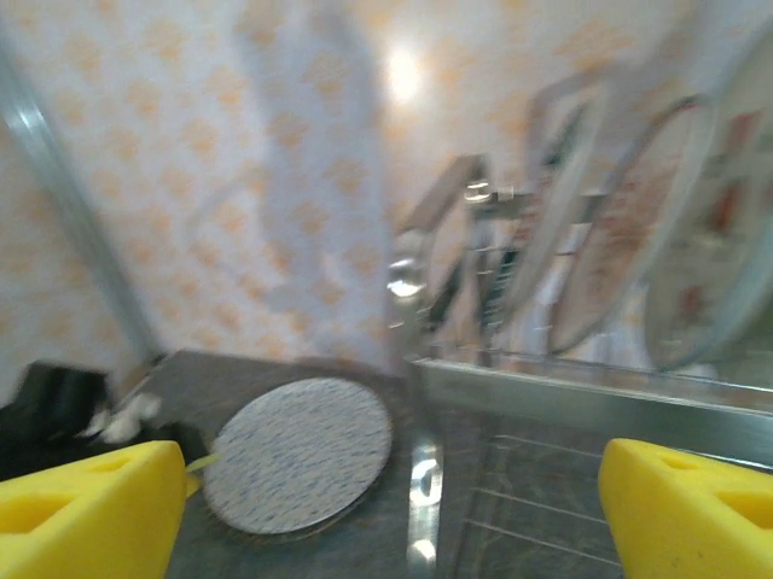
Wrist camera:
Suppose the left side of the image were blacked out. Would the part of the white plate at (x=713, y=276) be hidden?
no
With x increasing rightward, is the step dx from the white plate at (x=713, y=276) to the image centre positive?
no
